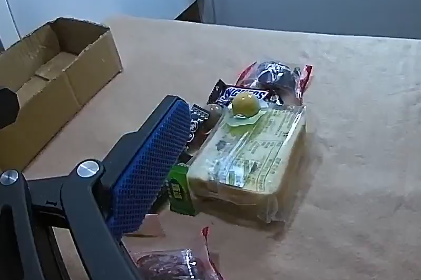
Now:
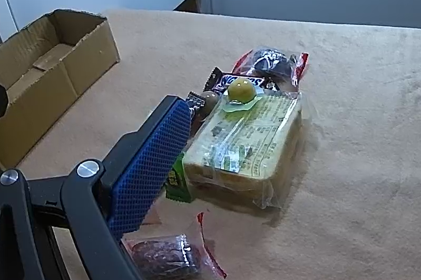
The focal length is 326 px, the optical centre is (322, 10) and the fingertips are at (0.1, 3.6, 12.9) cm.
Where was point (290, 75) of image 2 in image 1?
[293, 88]
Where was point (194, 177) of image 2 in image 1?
[198, 190]
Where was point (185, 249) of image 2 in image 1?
[190, 263]
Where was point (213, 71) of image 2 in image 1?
[216, 83]
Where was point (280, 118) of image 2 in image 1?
[285, 132]
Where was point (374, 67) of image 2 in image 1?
[378, 78]
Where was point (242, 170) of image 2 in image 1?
[246, 185]
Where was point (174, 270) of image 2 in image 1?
out of view
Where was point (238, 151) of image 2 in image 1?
[243, 166]
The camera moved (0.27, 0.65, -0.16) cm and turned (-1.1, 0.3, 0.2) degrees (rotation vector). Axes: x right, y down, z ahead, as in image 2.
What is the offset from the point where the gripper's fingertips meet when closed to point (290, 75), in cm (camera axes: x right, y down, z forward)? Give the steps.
In image 1: (293, 88)
Lens distortion: small
Without the rotation = (293, 88) rotated by (1.1, -0.3, -0.2) degrees = (292, 82)
Disparity in y = 82 − 75 = 7 px, too small to triangulate
Depth by eye ≈ 35.8 cm
Right of the camera ≈ -3.6 cm
Down from the camera ≈ 7.3 cm
From the fingertips = (right, down, depth) − fingertips = (-3.6, 7.3, 35.8) − (0.1, 3.6, 12.9) = (-3.7, 3.7, 22.9) cm
Would the fingertips close on that exact spot? no
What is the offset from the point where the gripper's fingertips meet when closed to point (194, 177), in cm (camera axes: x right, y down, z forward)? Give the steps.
In image 1: (198, 190)
Lens distortion: too large to triangulate
Depth by eye ≈ 21.6 cm
Right of the camera ≈ -10.0 cm
Down from the camera ≈ 13.0 cm
From the fingertips = (right, down, depth) − fingertips = (-10.0, 13.0, 21.6) − (0.1, 3.6, 12.9) = (-10.1, 9.4, 8.7) cm
Would the fingertips close on that exact spot? no
